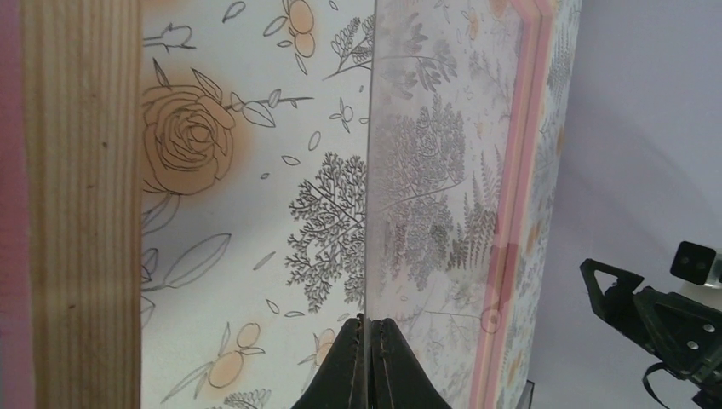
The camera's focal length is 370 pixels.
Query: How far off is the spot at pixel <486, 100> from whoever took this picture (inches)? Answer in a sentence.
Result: The camera sees the spot at pixel <486, 100> at a depth of 10.0 inches.
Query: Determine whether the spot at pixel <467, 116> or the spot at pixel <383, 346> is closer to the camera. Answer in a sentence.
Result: Checking the spot at pixel <467, 116> against the spot at pixel <383, 346>, the one with less depth is the spot at pixel <383, 346>.
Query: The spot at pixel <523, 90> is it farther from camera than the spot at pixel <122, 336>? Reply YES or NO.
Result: YES
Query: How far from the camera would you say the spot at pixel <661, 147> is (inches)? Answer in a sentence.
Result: The spot at pixel <661, 147> is at a depth of 21.2 inches.
